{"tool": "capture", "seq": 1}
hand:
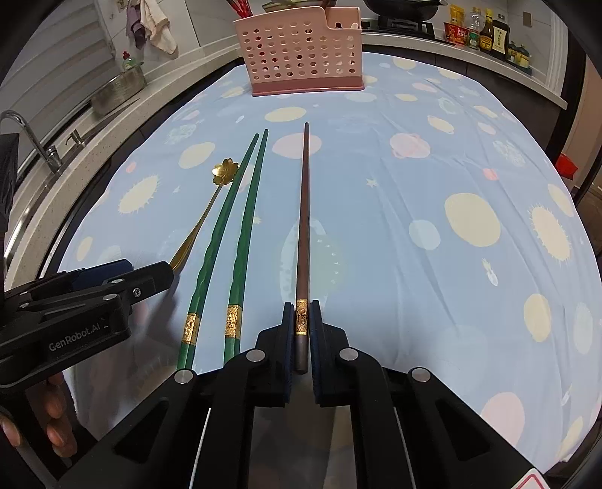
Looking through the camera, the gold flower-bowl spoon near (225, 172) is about 19.3 cm away.
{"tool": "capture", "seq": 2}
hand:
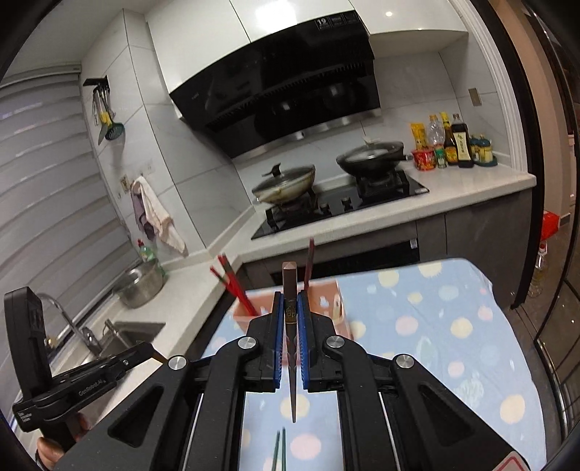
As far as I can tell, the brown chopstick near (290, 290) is 12.3 cm from the camera.
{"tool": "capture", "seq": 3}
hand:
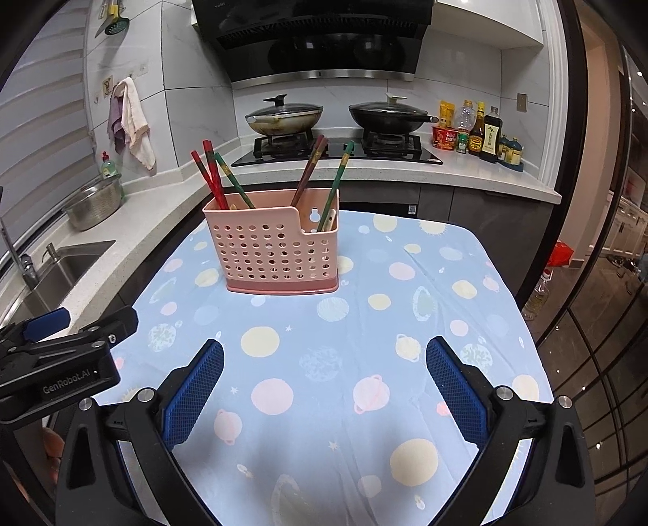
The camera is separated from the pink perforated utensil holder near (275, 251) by 33.7 cm.
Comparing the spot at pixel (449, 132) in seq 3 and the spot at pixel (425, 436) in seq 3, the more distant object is the spot at pixel (449, 132) in seq 3.
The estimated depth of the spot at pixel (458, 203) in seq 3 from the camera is 74.0 cm.
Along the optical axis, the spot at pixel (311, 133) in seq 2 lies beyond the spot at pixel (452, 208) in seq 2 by 46.9 cm.
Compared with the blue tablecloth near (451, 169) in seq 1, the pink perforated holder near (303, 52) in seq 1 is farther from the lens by 7.2 cm.
